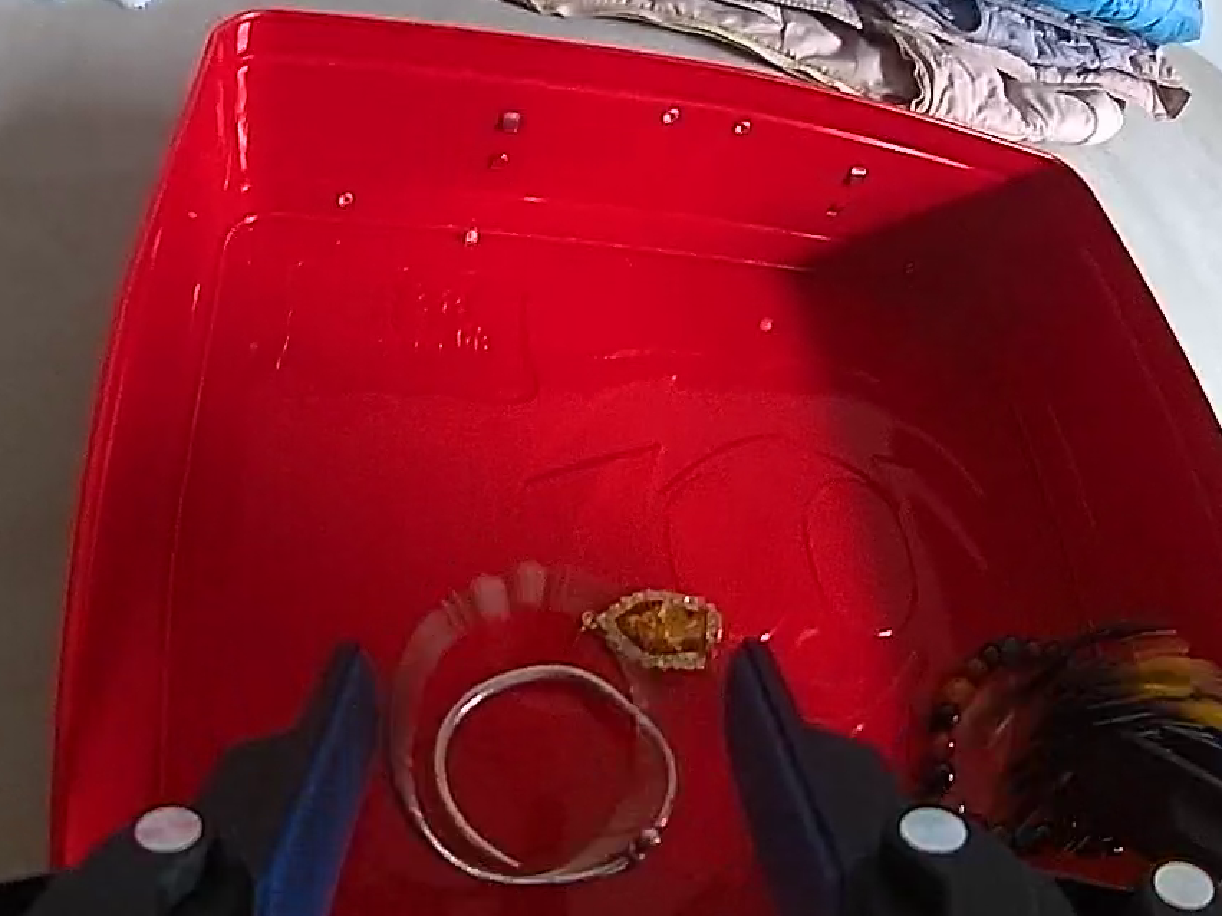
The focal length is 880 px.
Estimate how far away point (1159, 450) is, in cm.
20.2
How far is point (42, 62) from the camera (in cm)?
24.6
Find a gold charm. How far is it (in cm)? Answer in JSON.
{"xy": [655, 626], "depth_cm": 18.8}
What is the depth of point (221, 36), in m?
0.167
